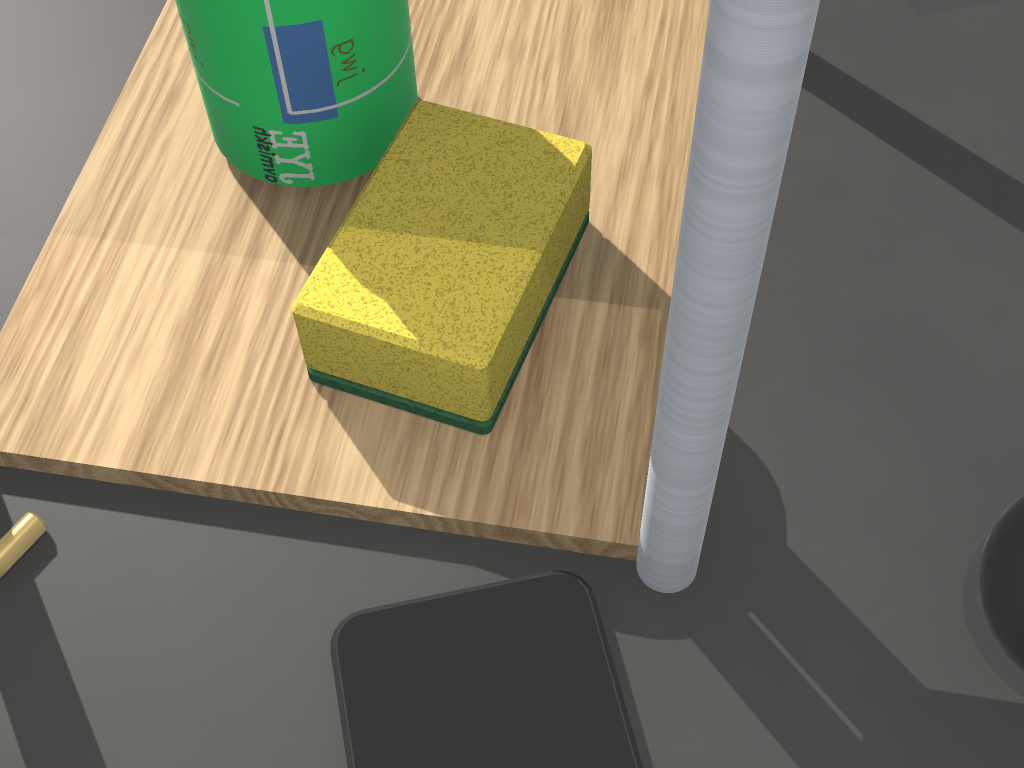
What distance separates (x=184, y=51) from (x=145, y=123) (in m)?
0.038

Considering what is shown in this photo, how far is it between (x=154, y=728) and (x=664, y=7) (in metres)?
0.307

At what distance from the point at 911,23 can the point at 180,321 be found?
288 mm

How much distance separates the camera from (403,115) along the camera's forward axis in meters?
0.424

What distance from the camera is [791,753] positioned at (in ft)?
1.075

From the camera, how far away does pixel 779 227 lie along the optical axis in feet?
1.405

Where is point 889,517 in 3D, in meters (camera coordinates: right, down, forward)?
(0.106, 0.037, 0.366)

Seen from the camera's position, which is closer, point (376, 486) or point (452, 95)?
point (376, 486)

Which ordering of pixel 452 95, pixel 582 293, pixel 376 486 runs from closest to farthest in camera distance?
pixel 376 486, pixel 582 293, pixel 452 95

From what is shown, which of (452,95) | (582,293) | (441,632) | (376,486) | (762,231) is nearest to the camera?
(762,231)

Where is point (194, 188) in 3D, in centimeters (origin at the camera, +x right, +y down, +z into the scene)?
(-10.5, -6.5, 43.1)

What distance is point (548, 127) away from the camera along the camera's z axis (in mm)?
444

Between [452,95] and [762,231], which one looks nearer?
[762,231]

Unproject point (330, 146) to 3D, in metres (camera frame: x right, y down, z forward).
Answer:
(-0.057, -0.075, 0.409)

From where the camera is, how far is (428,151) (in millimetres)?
389

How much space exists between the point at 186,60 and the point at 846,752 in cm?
32.1

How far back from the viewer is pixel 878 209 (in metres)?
0.432

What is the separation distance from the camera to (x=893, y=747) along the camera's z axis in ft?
1.076

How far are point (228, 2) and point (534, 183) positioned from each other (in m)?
0.100

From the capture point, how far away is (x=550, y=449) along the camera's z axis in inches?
14.58

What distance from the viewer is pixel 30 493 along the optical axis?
14.77 inches

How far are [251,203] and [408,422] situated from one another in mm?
103
